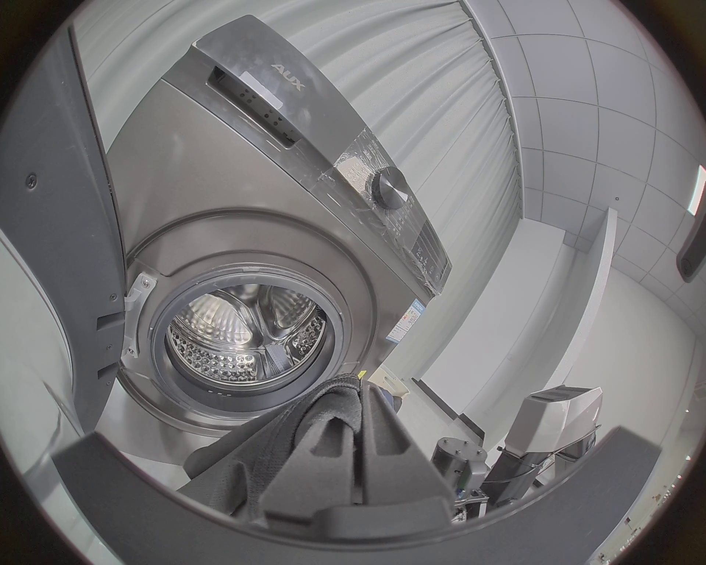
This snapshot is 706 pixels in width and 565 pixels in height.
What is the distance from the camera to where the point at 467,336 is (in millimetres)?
2228

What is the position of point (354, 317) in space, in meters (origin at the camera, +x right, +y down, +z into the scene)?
(0.003, 0.064, 0.348)

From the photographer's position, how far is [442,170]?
1041mm

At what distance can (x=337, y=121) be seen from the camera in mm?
181

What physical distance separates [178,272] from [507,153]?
8.235 feet

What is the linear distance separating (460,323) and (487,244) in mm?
1132

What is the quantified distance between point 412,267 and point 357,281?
0.377 feet

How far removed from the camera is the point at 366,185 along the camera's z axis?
23.2 centimetres

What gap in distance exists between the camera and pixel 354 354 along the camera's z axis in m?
0.40

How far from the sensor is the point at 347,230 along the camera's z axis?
0.25m

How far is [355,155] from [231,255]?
0.20 meters

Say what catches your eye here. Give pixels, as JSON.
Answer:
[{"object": "cloth", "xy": [280, 441]}]

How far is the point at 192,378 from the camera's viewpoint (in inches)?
10.72

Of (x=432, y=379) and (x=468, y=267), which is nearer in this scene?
(x=468, y=267)

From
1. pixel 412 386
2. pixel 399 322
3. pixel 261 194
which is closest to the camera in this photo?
pixel 261 194

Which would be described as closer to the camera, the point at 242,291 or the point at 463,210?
the point at 242,291

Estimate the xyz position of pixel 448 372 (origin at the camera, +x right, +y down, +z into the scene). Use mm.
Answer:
(1257, 1180, 2194)

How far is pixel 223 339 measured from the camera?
1.650 feet
